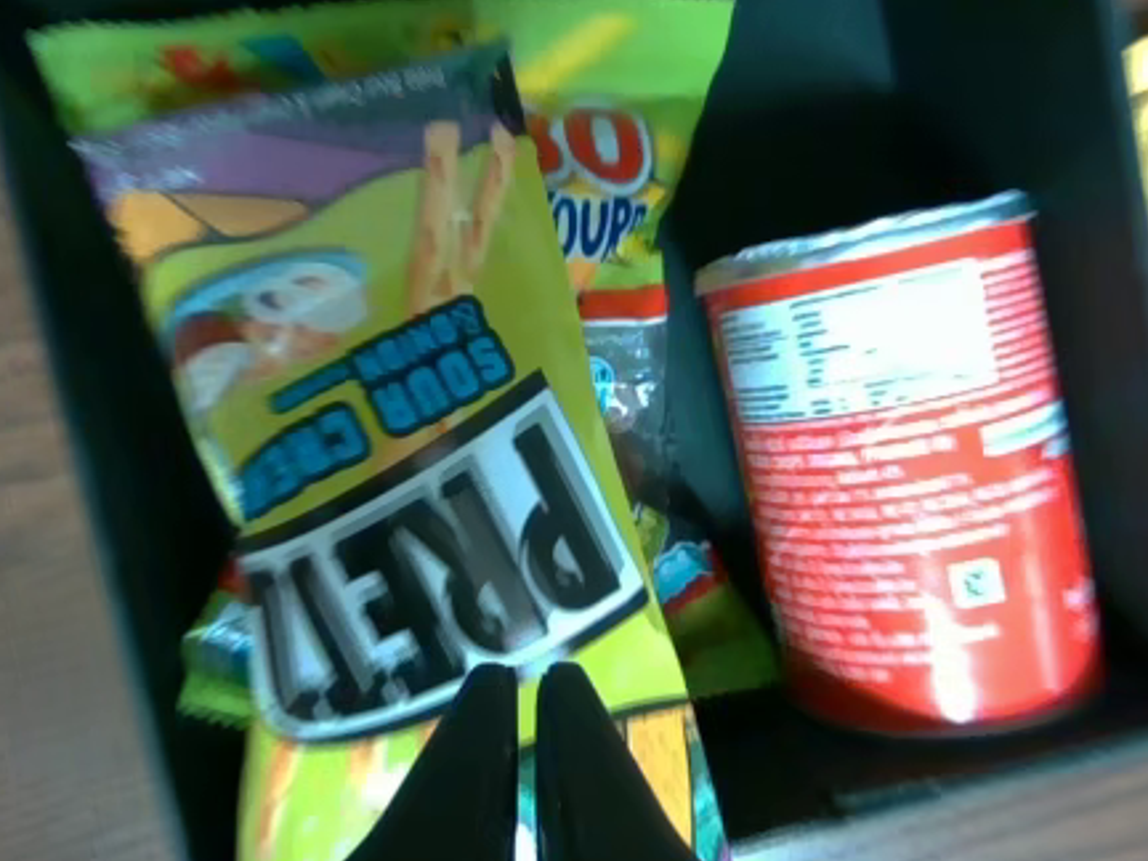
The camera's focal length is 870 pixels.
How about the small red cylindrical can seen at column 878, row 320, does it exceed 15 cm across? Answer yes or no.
no
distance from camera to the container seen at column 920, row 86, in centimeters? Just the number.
21.0
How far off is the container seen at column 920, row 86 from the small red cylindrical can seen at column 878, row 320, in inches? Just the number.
3.3
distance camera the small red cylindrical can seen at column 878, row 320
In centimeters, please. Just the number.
16.2
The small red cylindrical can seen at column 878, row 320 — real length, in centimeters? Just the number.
9.9
